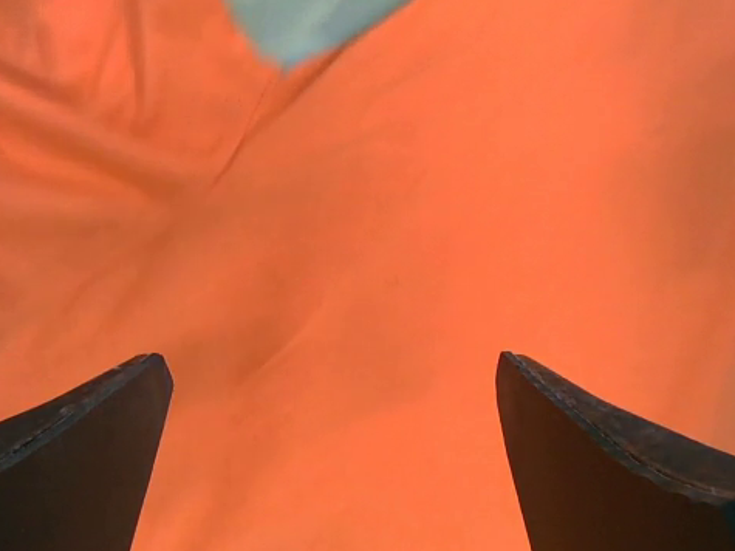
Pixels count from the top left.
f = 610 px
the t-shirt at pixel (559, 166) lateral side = right
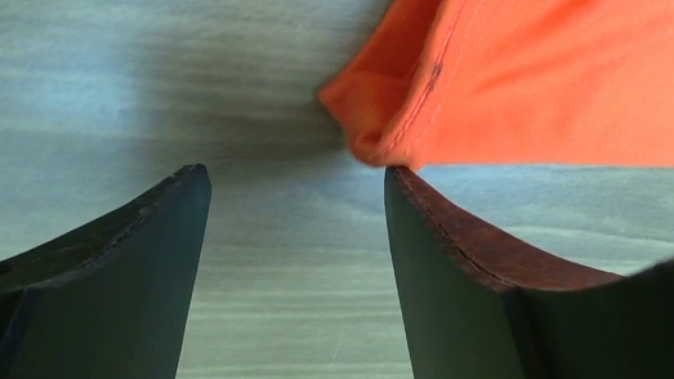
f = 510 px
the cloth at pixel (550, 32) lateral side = right
